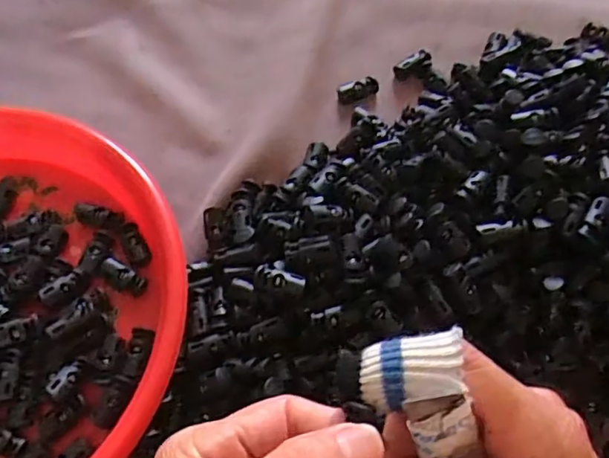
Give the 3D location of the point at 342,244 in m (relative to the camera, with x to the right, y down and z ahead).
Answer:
(0.020, 0.008, 0.303)

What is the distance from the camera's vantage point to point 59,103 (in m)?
0.392

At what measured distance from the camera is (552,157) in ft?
1.049

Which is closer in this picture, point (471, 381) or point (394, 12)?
point (471, 381)

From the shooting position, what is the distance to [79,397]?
0.302 meters

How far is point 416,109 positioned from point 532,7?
0.475 ft

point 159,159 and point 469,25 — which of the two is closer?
point 159,159

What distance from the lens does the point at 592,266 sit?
11.50 inches

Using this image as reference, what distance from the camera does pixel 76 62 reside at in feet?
1.340

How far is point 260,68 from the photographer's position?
1.324 feet

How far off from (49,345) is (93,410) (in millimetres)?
43

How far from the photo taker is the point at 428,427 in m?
0.171

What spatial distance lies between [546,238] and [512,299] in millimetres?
36

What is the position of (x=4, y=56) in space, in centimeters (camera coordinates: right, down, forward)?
(-21.5, -12.4, 40.9)

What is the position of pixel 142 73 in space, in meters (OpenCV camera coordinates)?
(-0.114, -0.110, 0.403)

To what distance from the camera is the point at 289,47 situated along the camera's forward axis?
40.6cm

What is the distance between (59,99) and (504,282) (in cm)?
31.4

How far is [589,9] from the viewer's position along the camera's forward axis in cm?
42.7

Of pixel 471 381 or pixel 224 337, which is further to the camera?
pixel 224 337

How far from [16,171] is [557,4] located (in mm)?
406

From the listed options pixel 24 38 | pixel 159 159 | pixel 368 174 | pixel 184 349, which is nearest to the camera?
pixel 184 349

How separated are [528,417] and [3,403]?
10.20 inches

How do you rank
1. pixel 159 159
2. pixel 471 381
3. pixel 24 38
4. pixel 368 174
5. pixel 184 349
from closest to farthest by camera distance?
pixel 471 381
pixel 184 349
pixel 368 174
pixel 159 159
pixel 24 38
